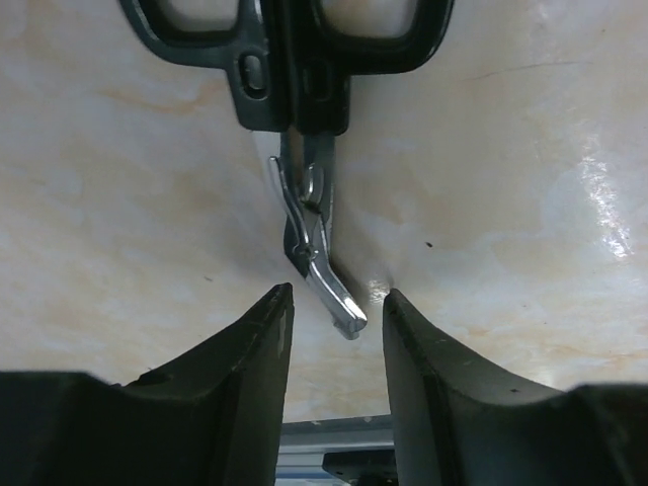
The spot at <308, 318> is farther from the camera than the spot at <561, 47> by 9.3 centimeters.
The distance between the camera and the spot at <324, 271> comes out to 14.2 centimeters.
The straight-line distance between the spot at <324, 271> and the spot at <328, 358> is 7.2 centimeters.
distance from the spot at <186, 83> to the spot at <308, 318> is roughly 10.2 centimeters
